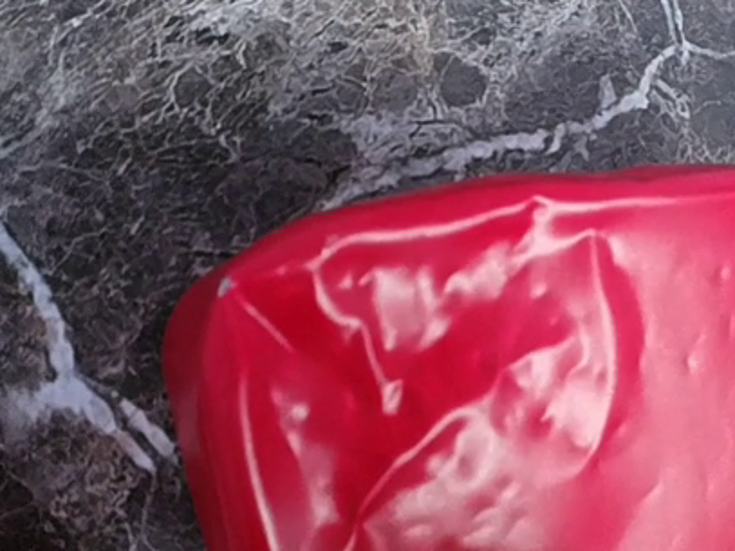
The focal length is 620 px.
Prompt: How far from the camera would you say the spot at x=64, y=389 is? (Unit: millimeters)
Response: I'd estimate 115 mm.

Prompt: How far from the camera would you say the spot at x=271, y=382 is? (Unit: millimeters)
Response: I'd estimate 78 mm.

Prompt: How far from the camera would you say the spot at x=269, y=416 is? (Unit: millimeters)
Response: I'd estimate 77 mm.

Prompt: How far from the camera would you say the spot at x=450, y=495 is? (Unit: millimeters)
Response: I'd estimate 84 mm.

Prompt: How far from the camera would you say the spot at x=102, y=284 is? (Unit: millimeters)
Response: I'd estimate 121 mm.

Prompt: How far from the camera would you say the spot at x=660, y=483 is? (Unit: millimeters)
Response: I'd estimate 100 mm.

